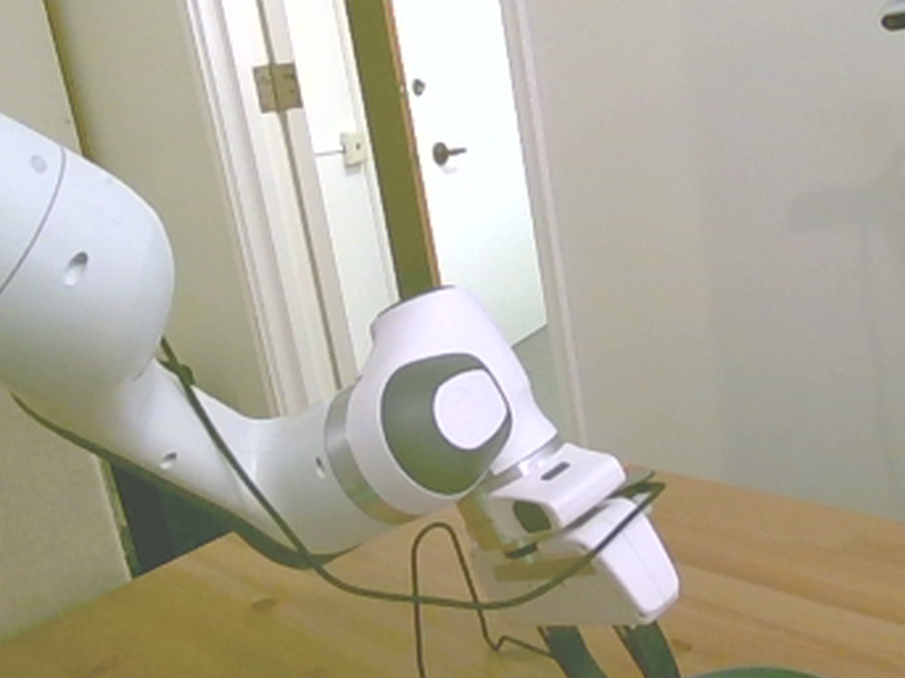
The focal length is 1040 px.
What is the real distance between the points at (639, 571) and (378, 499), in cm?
16.9
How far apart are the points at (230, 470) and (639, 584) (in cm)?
26.1
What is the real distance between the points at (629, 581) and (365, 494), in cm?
17.1
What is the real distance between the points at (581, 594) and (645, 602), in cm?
6.4
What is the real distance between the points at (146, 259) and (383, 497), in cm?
20.3
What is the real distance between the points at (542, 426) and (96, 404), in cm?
28.9
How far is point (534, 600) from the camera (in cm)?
75.1
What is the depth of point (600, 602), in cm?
68.5
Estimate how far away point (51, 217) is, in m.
0.448
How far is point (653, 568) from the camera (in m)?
0.660
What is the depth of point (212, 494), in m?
0.625
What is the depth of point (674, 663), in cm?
70.2
